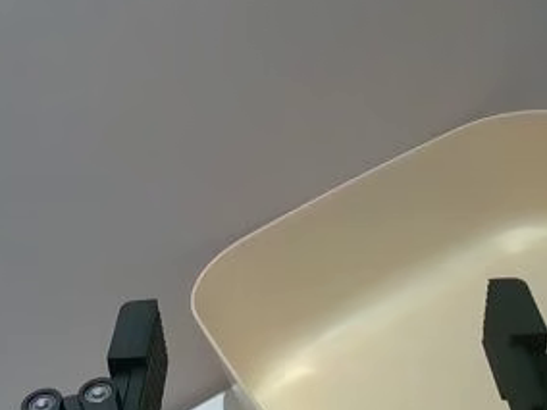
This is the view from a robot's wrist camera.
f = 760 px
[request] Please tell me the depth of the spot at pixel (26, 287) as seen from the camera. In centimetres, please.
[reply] around 37.4 centimetres
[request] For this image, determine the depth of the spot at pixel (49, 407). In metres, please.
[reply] around 0.160 metres
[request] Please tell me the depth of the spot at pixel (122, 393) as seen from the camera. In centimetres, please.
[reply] around 16.4 centimetres
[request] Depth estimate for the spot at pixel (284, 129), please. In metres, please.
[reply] around 0.409 metres
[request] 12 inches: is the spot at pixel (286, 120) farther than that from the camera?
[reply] yes
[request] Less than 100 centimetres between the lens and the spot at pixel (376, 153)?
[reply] yes
